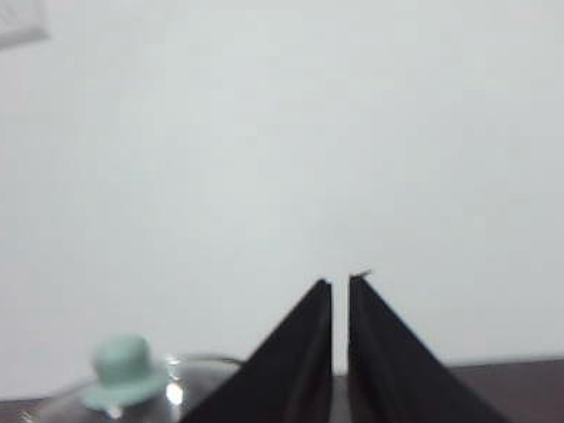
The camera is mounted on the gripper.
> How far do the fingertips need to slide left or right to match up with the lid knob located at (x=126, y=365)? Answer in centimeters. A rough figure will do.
left: 12 cm
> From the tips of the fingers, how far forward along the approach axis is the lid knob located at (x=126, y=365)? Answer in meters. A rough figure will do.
0.19 m
